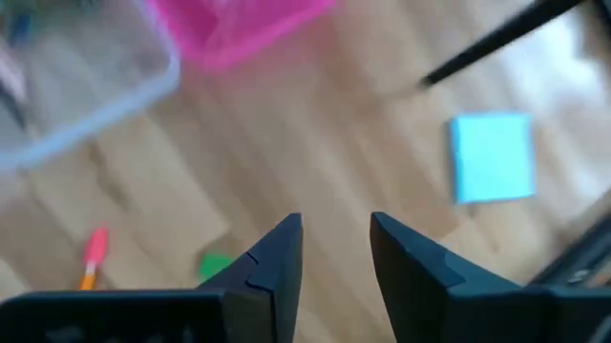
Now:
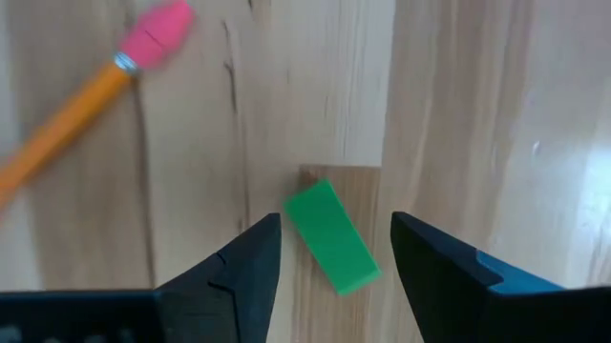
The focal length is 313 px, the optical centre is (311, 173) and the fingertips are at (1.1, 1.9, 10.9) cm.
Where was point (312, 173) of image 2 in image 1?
[202, 250]
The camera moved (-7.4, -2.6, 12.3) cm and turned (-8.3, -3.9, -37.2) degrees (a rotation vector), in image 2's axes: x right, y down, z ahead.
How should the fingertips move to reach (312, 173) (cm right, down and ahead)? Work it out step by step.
Match in image 1: (202, 250)
Lens distortion: small
Without the rotation = (202, 250) rotated by (8.3, 3.9, 37.2) degrees = (215, 133)
Disparity in x = 215 - 312 = -97 px
Pixels from centre = 215 - 311 = -96 px
Depth = (focal length × move right - pixels from centre × move ahead) / disparity = (313 × (-7.4) - (-96) × 12.3) / (-97) = (-2316.2 - (-1180.8)) / (-97) = -1135.4 / (-97) = 11.7 cm
Right of the camera = (x - centre x) × depth / focal length = (312 - 311) × 11.7 / 313 = 0.0 cm
Down from the camera = (y - centre y) × depth / focal length = (173 - 173) × 11.7 / 313 = 0.0 cm
Offset = (right, down, depth) - fingertips = (0.0, 0.0, 11.7) - (1.1, 1.9, 10.9) = (-1.1, -1.9, 0.8) cm
Between the fingers? maybe
